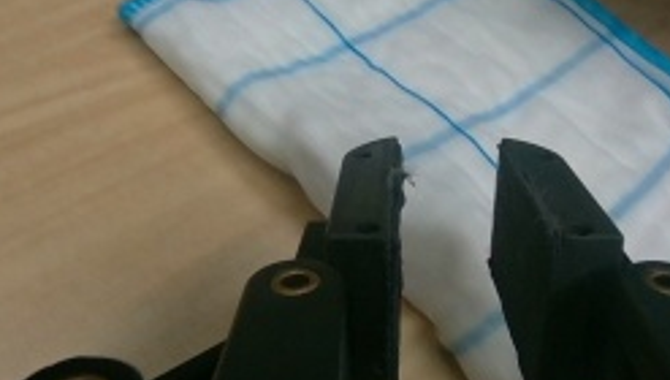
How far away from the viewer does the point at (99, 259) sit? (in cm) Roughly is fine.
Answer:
Estimated at 14 cm.
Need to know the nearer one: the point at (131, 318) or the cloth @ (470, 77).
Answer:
Should be the point at (131, 318).
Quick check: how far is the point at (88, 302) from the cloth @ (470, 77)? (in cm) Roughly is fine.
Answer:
About 13 cm.
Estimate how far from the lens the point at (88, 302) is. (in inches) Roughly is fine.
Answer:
Looks like 5 in.
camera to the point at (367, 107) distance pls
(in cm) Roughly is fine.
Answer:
Looks like 17 cm.
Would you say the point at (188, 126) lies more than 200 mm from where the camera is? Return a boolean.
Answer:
False
